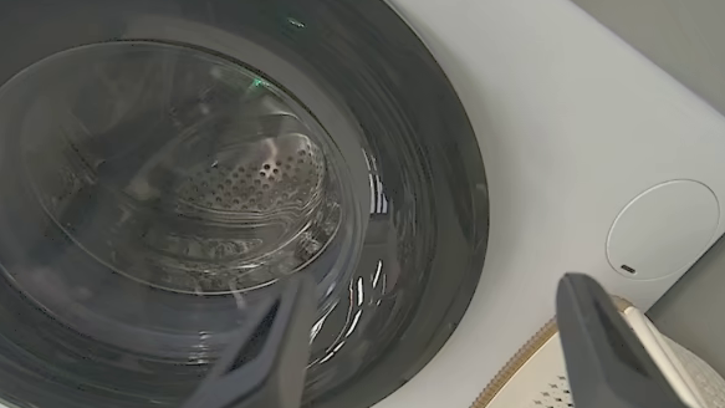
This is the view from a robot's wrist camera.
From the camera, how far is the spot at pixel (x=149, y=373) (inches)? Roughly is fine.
22
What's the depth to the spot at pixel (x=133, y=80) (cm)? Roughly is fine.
45
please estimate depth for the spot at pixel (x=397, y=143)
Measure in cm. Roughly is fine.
41
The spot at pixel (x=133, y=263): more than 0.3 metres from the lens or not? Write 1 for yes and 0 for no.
1
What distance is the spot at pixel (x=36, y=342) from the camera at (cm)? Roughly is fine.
53
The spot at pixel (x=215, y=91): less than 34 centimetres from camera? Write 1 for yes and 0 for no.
0
